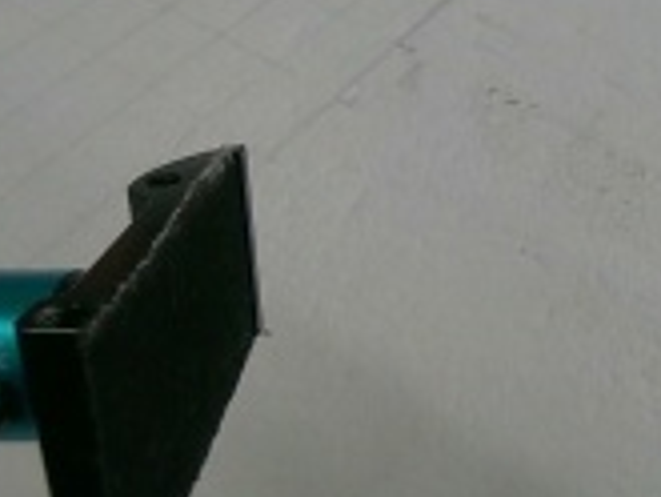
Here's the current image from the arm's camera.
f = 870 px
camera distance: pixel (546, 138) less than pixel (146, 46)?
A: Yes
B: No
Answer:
A: Yes
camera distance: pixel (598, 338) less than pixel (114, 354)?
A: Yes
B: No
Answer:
B: No
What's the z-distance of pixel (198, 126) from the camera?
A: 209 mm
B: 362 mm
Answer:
A: 209 mm
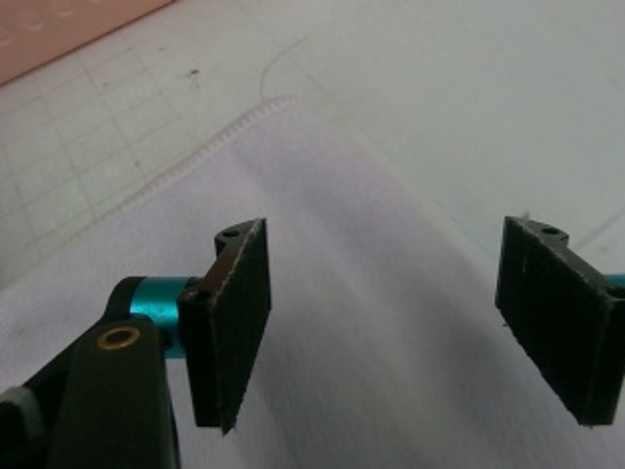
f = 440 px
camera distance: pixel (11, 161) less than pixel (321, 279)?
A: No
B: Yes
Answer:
A: No
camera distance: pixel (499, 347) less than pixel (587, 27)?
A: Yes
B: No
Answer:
A: Yes
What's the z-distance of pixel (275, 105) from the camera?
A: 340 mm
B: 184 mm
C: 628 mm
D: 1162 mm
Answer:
B: 184 mm
